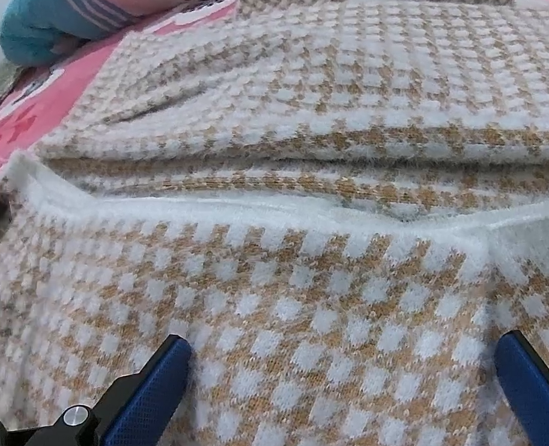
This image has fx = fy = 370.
[request] In this image, is the point at (88, 271) over 200 mm away from the camera? Return a boolean.
[reply] false
[request] In this image, is the point at (324, 88) over 67 mm away from the camera? Return a boolean.
[reply] true
[request] In this image, is the point at (204, 20) over 1000 mm away from the camera? Return a boolean.
[reply] false
[request] In this image, is the point at (61, 320) over 110 mm away from the camera? Return a boolean.
[reply] true
